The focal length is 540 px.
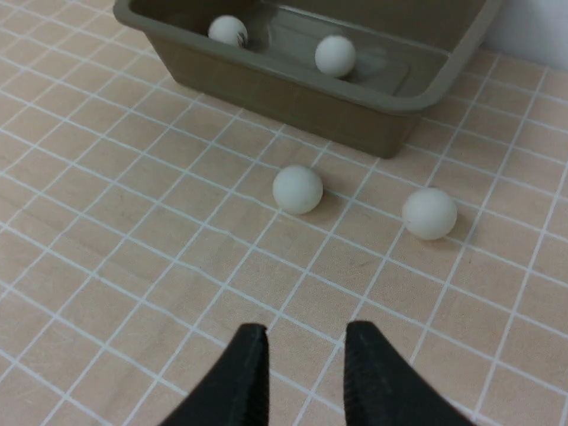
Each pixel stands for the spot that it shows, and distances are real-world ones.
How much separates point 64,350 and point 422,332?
0.25 m

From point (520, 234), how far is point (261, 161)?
0.733ft

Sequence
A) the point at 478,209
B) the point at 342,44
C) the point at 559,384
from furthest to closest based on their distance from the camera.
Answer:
the point at 342,44 > the point at 478,209 > the point at 559,384

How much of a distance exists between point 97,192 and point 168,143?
79 mm

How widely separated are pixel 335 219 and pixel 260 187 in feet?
0.24

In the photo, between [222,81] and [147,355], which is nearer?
[147,355]

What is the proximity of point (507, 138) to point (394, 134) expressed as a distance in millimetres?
125

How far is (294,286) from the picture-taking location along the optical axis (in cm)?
40.2

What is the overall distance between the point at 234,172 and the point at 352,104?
12.5 cm

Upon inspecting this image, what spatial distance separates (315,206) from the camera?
434 millimetres

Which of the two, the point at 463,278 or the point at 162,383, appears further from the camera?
the point at 463,278

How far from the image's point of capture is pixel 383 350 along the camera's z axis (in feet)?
0.32

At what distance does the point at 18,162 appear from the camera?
0.50m

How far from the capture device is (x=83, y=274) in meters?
0.42

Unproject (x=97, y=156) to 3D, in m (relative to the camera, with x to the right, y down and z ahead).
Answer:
(-0.171, -0.052, 0.497)

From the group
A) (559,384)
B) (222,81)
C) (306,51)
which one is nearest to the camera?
(559,384)

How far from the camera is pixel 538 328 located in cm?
37.1

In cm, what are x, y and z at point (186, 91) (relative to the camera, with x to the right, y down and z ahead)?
(-9.8, -12.3, 54.7)

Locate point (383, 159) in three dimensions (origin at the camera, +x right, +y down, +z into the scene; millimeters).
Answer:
(88, -48, 476)

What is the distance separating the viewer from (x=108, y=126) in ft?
1.71

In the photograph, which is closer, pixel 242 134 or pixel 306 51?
pixel 242 134

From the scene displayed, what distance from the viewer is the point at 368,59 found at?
0.56 meters

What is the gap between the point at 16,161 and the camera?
49.8 centimetres
